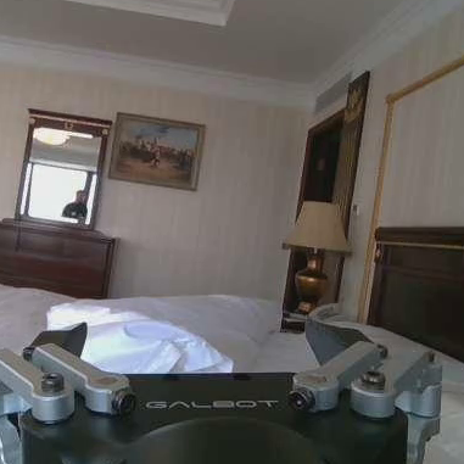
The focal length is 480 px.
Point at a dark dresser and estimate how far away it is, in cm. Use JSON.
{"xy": [67, 261], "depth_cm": 370.8}
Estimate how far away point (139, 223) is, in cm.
419.0
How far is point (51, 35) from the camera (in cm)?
392.4
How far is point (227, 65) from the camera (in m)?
4.033
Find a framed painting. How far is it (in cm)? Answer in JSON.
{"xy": [157, 151], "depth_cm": 420.0}
